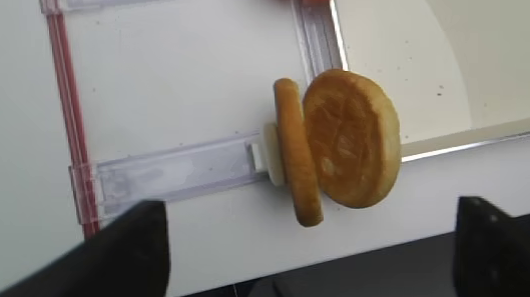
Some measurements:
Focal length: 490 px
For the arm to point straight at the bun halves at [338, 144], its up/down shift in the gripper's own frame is 2.2 in down.
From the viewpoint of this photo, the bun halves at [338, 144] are 12.2 in away.
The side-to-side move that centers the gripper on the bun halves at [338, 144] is 0.8 in to the right.
